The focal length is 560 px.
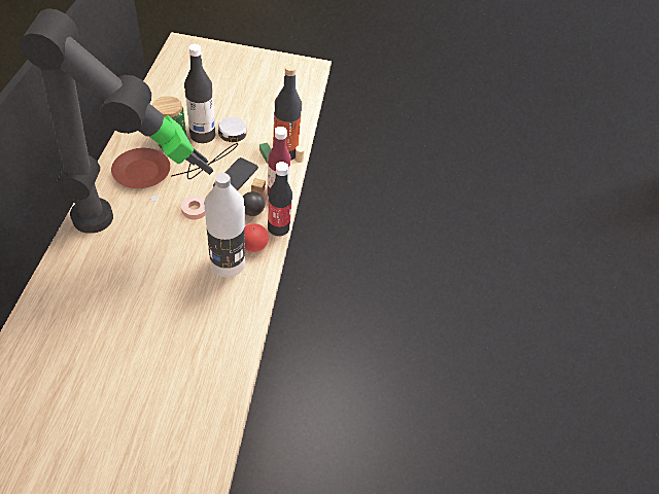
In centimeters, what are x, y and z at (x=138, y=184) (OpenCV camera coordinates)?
(-52.4, -17.1, 154.5)

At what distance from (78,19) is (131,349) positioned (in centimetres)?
97.4

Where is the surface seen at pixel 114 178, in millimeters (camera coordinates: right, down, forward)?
(-589, -188, 1543)

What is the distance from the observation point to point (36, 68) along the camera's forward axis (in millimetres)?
1432

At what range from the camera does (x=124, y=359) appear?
1.249m

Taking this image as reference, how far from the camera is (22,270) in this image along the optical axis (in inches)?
60.46

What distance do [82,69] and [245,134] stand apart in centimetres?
69.3

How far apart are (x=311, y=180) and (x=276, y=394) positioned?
1178 millimetres

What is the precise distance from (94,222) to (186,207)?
0.233m

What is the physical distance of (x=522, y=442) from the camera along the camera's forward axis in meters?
2.204

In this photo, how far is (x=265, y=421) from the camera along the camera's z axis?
7.028 feet

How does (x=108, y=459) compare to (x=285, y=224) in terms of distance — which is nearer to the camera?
(x=108, y=459)

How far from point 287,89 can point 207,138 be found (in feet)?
1.061

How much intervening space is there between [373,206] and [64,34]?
197.4 cm

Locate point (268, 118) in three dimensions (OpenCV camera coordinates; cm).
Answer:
(-19.4, -40.6, 178.3)

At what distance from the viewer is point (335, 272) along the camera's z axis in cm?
259.5

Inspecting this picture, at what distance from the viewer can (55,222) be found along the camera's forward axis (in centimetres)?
167.0

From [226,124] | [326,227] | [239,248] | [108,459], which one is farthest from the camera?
[326,227]

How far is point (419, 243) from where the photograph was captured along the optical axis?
2.754m

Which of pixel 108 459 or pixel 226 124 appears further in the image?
pixel 226 124

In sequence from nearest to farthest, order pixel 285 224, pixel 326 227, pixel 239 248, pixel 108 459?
pixel 108 459
pixel 239 248
pixel 285 224
pixel 326 227

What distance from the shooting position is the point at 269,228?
1.501 m

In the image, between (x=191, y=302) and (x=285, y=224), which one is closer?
(x=191, y=302)
